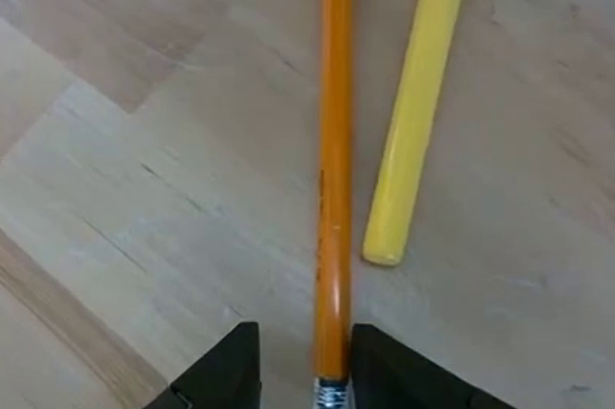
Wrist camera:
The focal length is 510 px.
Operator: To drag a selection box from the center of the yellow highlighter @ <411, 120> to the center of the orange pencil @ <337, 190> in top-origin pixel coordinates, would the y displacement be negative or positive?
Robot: Positive.
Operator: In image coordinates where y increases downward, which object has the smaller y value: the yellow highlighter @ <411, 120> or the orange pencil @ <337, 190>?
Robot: The yellow highlighter.
